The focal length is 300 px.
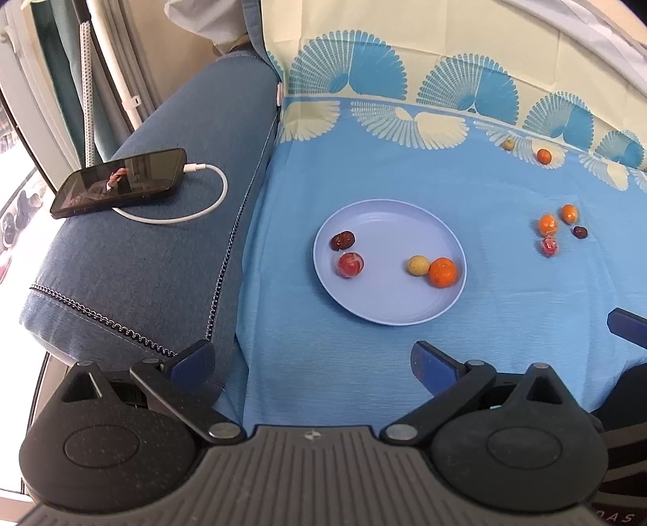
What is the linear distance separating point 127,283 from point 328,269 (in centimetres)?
23.9

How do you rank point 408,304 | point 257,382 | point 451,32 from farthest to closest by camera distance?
point 451,32
point 408,304
point 257,382

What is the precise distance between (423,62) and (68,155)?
1.086 meters

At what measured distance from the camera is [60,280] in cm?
19.3

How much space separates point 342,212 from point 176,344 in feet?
0.919

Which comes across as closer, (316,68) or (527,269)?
(527,269)

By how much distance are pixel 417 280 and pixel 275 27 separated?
1.963 ft

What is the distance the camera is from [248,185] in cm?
43.3

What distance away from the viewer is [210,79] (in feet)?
1.488

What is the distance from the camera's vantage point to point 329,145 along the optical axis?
1.846 feet

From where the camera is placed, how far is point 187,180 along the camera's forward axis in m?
0.292

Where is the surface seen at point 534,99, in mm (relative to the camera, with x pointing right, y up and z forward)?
(553, 429, 514)

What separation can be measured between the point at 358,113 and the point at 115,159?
0.514m

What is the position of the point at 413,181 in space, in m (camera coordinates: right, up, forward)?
(0.171, 0.154, 0.489)

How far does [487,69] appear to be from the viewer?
19.61 inches

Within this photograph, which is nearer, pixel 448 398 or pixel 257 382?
pixel 448 398

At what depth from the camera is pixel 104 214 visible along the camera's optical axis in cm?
24.0

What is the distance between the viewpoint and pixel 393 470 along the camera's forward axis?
1.88 inches

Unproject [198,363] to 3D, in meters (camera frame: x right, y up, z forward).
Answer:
(-0.049, -0.039, 0.116)

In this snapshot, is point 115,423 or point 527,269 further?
point 527,269

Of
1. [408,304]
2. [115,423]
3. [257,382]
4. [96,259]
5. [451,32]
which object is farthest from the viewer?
[451,32]

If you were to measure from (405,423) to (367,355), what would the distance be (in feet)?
0.874

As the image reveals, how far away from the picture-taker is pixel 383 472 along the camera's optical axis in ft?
0.156
